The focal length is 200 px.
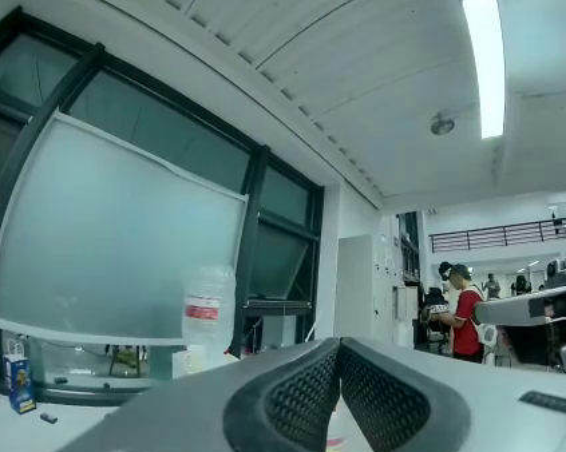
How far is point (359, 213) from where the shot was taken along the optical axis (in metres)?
2.629

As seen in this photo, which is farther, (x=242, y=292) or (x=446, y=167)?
(x=446, y=167)

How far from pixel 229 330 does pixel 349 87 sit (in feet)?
6.517

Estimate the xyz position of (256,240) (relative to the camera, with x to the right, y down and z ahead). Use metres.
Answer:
(-0.248, 0.128, 1.896)

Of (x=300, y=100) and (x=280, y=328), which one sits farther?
(x=280, y=328)

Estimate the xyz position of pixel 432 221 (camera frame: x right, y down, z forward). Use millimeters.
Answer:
(6280, -308, 7064)

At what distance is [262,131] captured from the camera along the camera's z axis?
72.31 inches

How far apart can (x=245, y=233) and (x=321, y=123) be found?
1.336 metres

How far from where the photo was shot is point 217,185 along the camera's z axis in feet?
5.509

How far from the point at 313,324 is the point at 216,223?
4.600ft

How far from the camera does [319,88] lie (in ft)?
5.247

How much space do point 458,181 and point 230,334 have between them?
324.8cm

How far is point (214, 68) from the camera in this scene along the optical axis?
1.342m

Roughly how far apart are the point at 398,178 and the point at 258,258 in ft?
7.151

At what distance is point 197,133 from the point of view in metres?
1.701

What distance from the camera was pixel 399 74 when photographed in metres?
1.246

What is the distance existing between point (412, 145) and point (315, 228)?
59.22 inches

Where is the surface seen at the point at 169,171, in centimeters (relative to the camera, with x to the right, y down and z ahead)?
(-82.5, -39.0, 142.5)

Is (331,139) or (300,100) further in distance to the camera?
(331,139)

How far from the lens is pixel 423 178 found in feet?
7.804

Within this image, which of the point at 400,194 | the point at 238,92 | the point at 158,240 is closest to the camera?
the point at 158,240

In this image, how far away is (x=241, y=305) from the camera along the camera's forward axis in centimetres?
154.6

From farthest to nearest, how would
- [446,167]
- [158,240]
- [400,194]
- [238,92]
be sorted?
[400,194] > [446,167] > [238,92] > [158,240]
